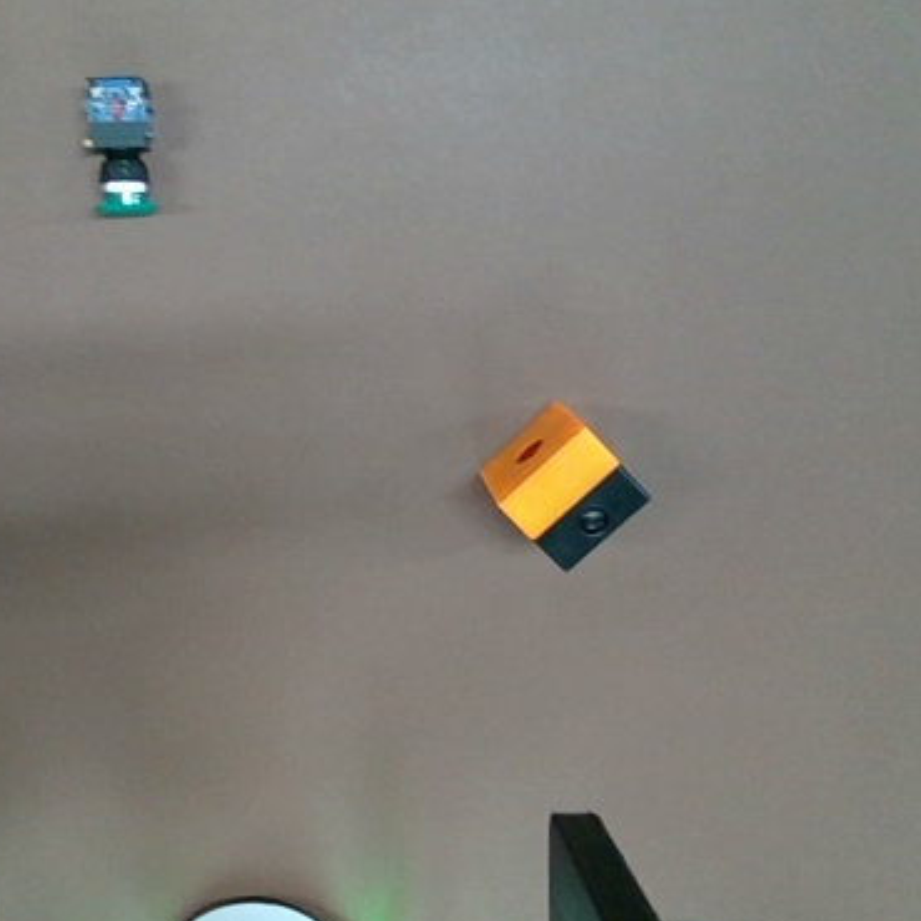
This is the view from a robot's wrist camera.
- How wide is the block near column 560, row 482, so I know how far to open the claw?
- 8.9 cm
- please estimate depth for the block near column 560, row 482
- 58.8 cm
